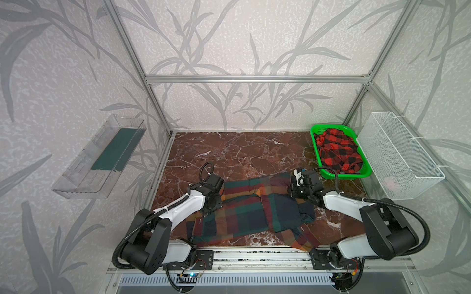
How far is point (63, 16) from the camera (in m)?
0.56
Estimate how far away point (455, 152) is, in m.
0.60
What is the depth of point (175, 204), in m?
0.52
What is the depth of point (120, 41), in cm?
80.6
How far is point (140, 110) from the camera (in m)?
0.98
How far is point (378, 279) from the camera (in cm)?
72.2
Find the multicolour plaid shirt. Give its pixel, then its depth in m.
(251, 204), 0.880 m
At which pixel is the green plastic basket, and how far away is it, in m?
(365, 171), 0.950 m
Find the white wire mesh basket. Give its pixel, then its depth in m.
(396, 168), 0.807 m
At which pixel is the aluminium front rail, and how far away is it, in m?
(251, 259), 0.772 m
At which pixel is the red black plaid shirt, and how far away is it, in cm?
(338, 151), 103.1 cm
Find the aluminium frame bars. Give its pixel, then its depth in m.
(151, 80), 0.965 m
